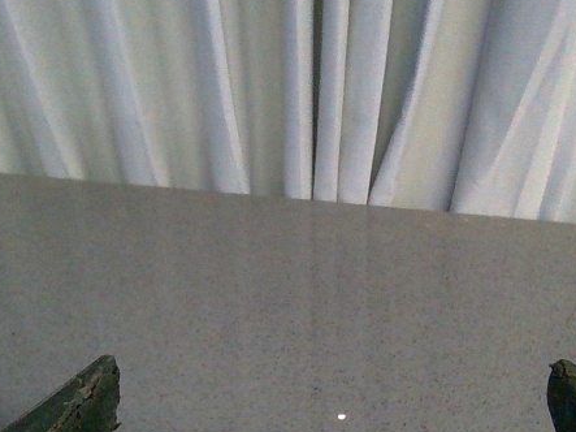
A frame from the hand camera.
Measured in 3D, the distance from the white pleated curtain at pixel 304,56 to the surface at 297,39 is 2 centimetres.
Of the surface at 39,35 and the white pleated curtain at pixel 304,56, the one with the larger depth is the surface at 39,35.
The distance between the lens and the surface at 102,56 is 68 centimetres.
